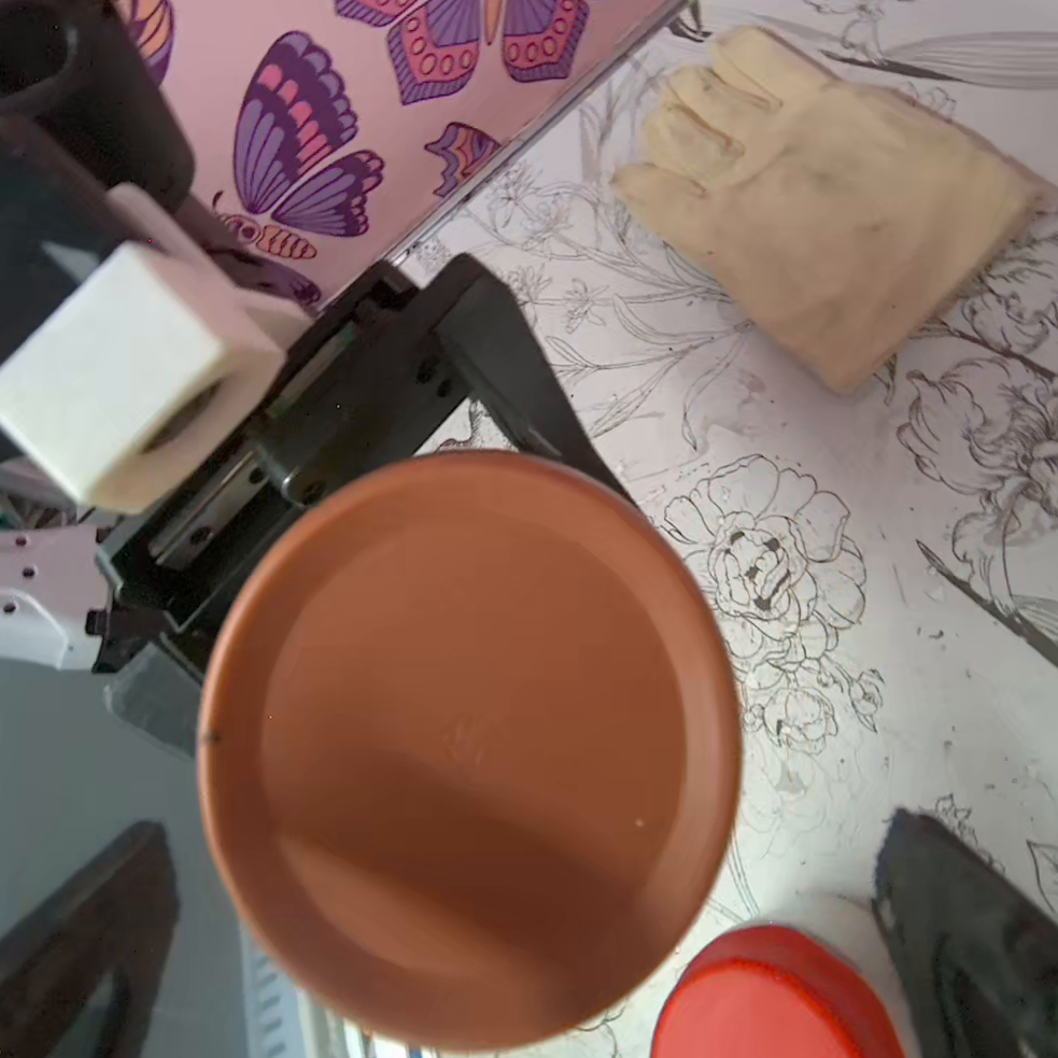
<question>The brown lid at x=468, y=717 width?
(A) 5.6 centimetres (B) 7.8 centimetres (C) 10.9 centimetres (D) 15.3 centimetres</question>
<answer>(B)</answer>
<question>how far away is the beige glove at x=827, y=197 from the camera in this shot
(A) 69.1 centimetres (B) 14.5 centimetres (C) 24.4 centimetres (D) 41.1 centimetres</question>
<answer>(D)</answer>
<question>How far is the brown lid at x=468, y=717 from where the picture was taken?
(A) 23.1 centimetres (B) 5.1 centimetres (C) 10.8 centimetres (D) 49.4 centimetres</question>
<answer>(C)</answer>
